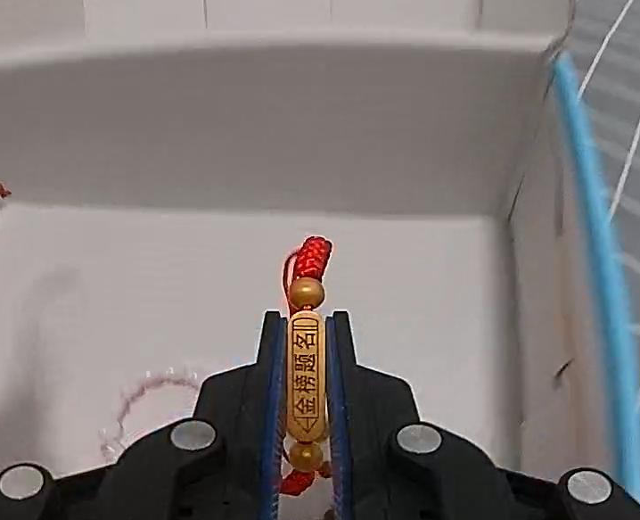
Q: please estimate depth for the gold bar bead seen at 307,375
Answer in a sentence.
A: The range from the camera to the gold bar bead seen at 307,375 is 10.9 cm.
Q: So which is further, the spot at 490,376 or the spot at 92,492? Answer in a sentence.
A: Given the spot at 490,376 and the spot at 92,492, the farther one from the lens is the spot at 490,376.
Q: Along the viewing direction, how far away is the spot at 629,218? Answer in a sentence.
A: The spot at 629,218 appears at a camera distance of 28.4 cm.
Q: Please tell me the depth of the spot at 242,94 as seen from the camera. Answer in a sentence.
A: From the viewpoint of this photo, the spot at 242,94 is 22.9 cm away.
